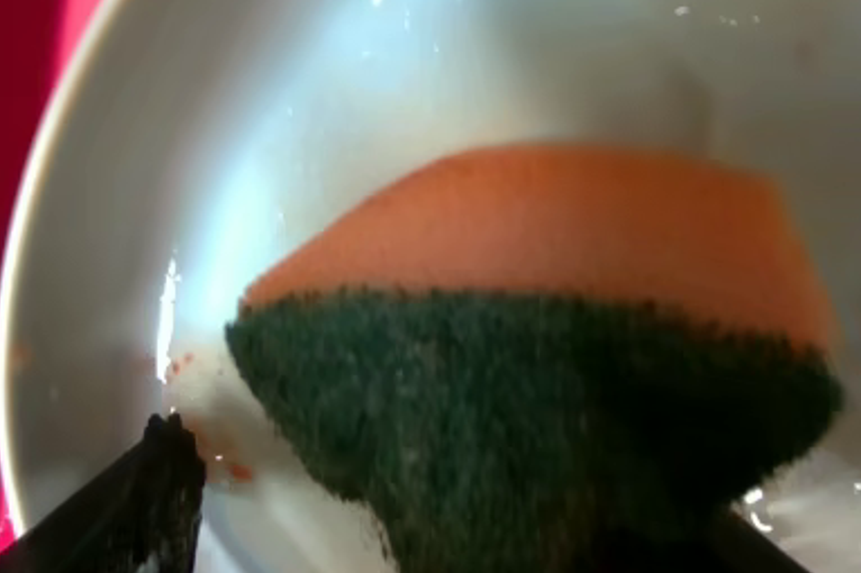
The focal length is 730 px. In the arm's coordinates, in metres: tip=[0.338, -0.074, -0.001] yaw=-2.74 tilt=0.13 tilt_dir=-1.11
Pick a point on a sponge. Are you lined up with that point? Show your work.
Sponge: at (527, 351)
Going straight down, the gripper lands at: (388, 465)
Gap right in the picture: about 0.015 m
Gap up in the picture: about 0.023 m
Picture right, in the arm's axes = (cos(yaw), sin(yaw)) = (cos(-2.74), sin(-2.74)) = (-0.920, -0.391)
Picture up, in the arm's axes = (-sin(yaw), cos(yaw)) = (0.391, -0.920)
Move = gap right * picture right + gap up * picture up = 0.015 * (-0.920, -0.391) + 0.023 * (0.391, -0.920) = (-0.005, -0.027) m
Target = tip + move = (0.338, -0.074) + (-0.005, -0.027) = (0.333, -0.101) m
Distance to move = sqrt((-0.005)^2 + (-0.027)^2) = 0.027 m
Lined up (within 0.02 m)? 0.027 >= 0.02, so no
